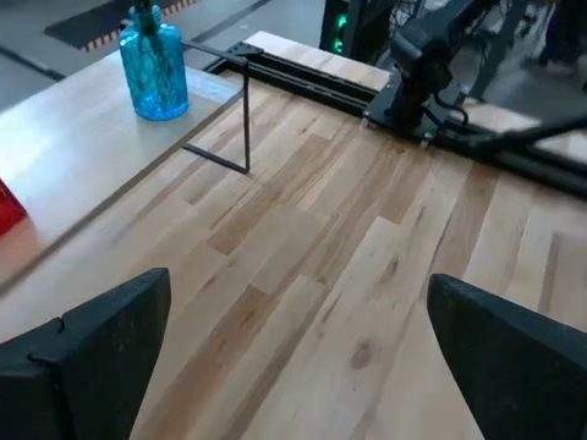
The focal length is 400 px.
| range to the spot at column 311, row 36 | 2821 mm |
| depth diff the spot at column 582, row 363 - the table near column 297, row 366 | -354 mm |
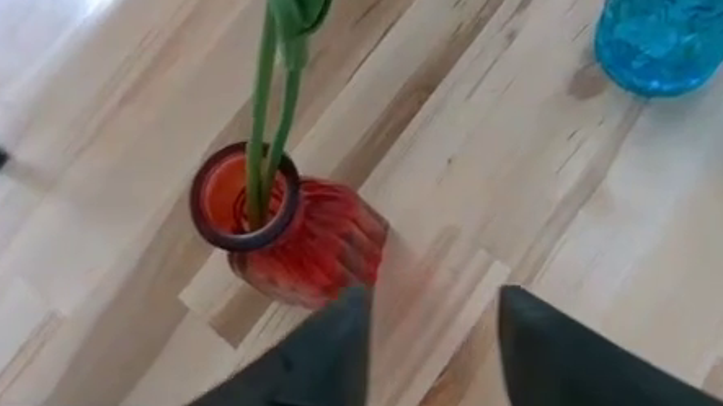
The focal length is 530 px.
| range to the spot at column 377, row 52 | 303 mm |
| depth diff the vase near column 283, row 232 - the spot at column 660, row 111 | -87 mm |
